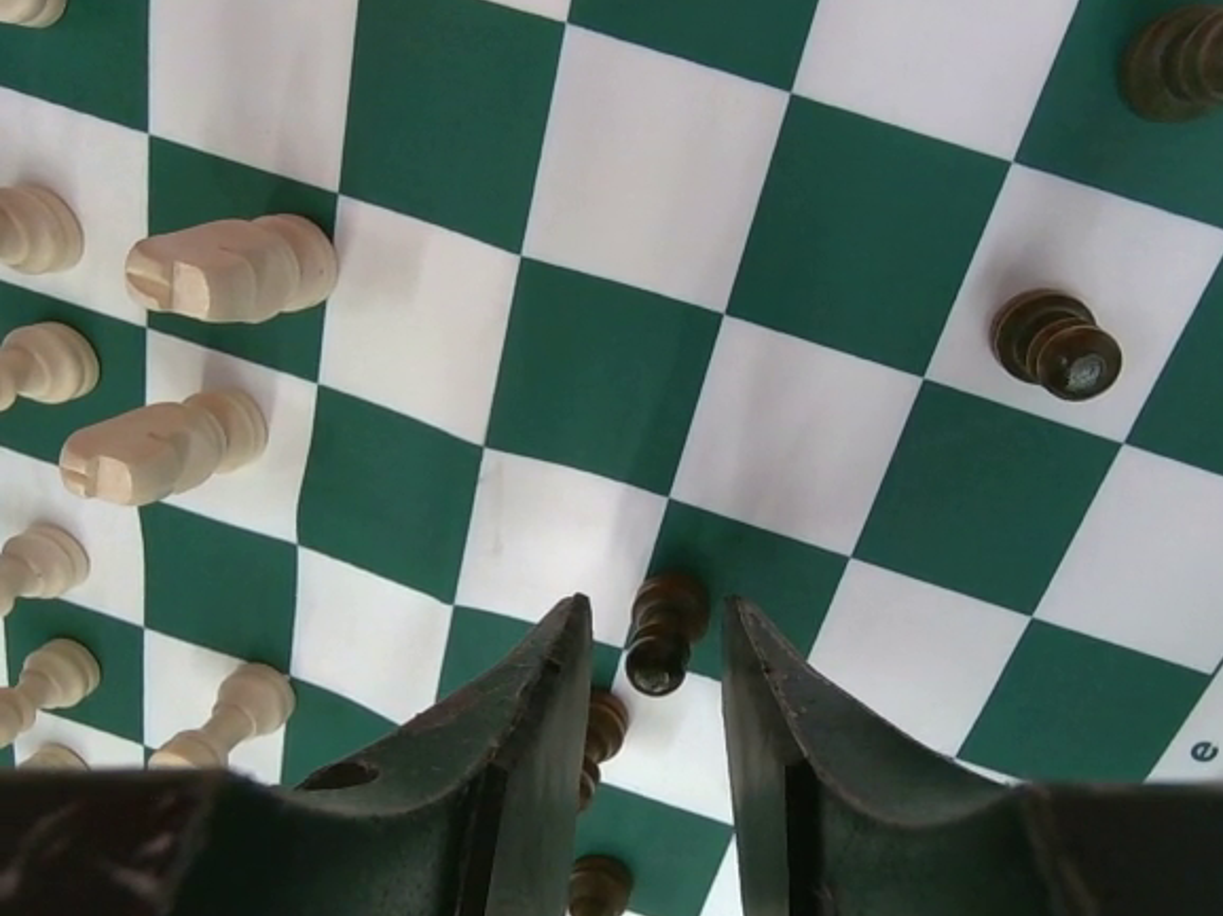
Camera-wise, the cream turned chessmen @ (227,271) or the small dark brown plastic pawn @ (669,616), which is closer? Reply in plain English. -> Should be the cream turned chessmen.
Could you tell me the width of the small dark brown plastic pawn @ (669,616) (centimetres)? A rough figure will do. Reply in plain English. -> Looks like 1 cm.
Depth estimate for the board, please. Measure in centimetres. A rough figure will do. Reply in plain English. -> Maybe 14 cm.
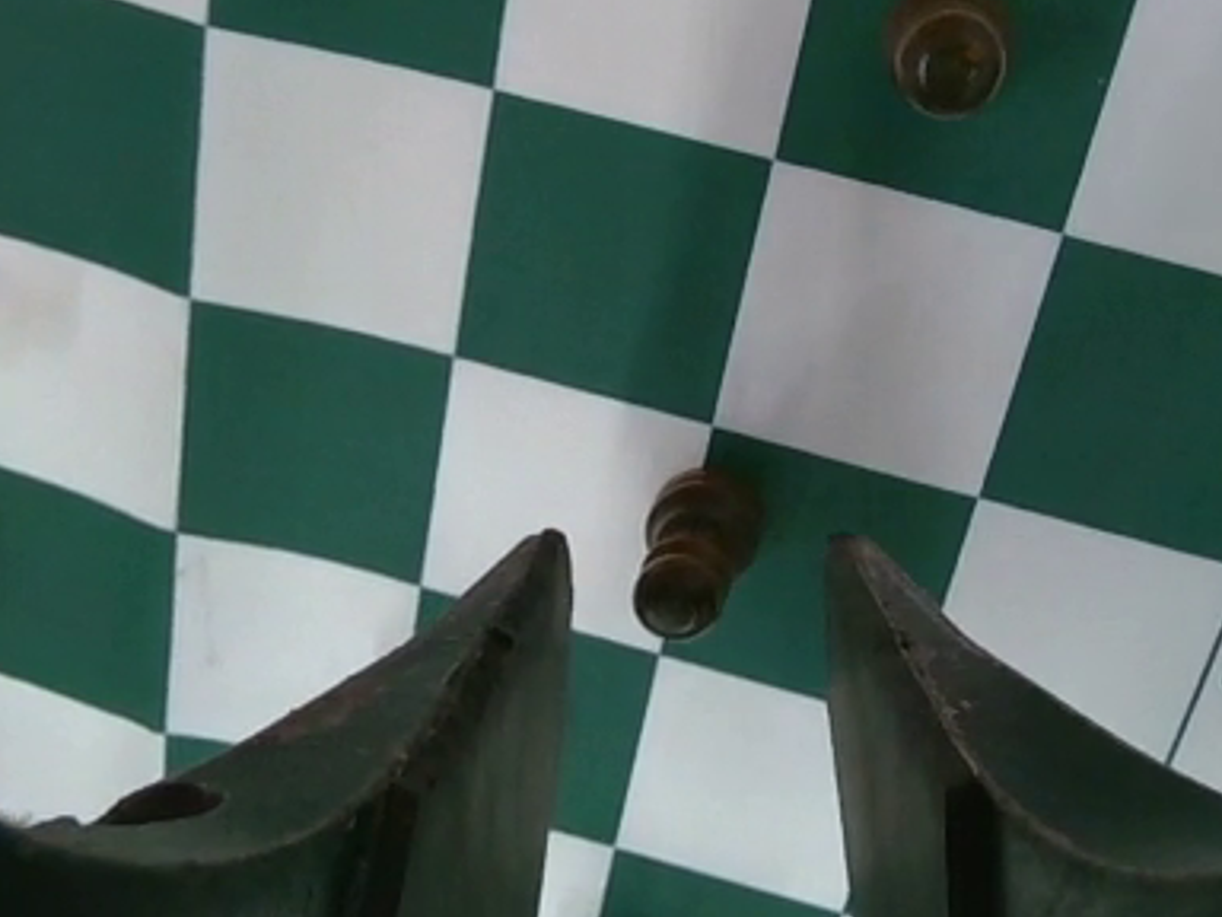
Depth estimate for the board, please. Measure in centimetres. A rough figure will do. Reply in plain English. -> Maybe 16 cm.
